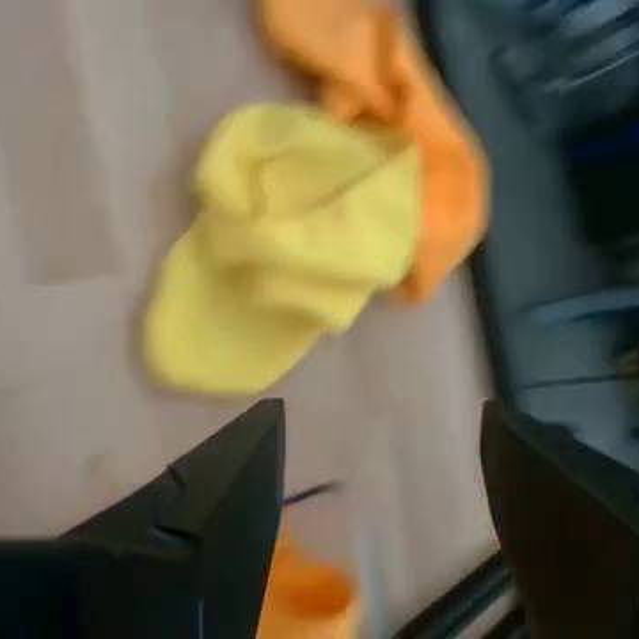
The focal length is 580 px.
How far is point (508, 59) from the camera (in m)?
2.17
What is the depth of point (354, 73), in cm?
40.1
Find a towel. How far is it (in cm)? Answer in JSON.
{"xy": [299, 240], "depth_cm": 31.2}
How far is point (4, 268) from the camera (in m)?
0.28
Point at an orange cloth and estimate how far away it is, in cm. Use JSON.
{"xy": [345, 38], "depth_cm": 41.8}
